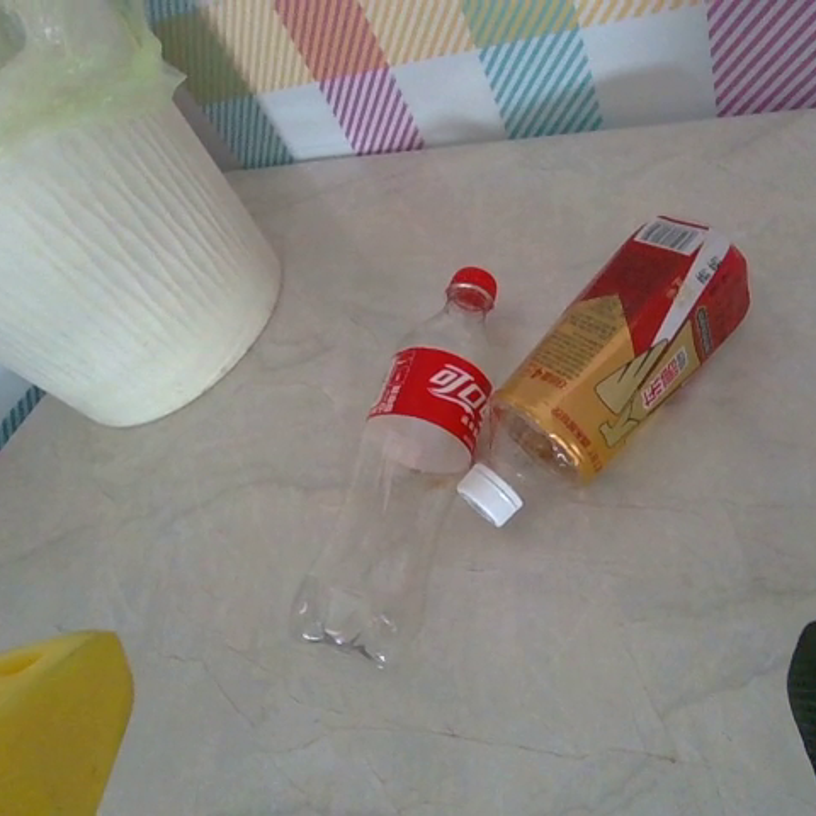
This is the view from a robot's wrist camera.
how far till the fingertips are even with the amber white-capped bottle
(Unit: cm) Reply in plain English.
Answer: 22.5 centimetres in the pointing direction.
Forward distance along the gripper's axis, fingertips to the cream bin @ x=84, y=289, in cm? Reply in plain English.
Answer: Estimated 35.8 centimetres.
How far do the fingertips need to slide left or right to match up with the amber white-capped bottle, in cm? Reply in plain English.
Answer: Roughly 7.8 centimetres to the right.
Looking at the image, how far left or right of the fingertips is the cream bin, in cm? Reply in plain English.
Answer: Approximately 24.4 centimetres to the left.
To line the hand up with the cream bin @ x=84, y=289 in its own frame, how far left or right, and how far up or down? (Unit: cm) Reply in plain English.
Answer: The gripper should go 24.4 centimetres to the left and 4.9 centimetres down.
